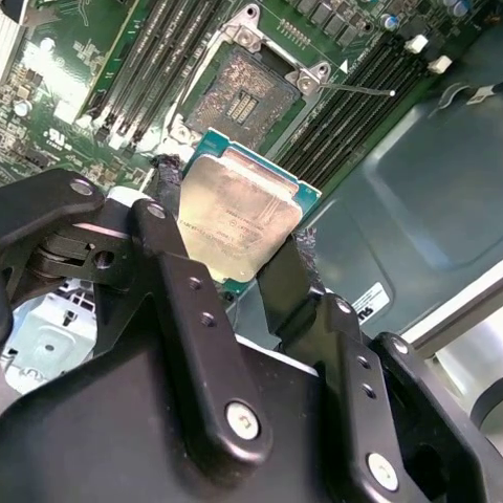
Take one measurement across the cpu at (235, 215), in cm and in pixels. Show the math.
Physical size ~ 4.2 cm
Edges: (181, 181), (281, 244)
Size in pixels = sqrt((281 - 181)**2 + (244 - 181)**2) = 118 px
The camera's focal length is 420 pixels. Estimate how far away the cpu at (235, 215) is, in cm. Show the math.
Depth = focal length * physical size / size in pixels = 420 * 4.2 / 118 = 14.9 cm
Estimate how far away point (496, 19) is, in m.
0.234
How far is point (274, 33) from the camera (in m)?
0.244
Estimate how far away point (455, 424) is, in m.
0.090
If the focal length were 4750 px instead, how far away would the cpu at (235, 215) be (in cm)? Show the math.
Depth = focal length * physical size / size in pixels = 4750 * 4.2 / 118 = 169.1 cm
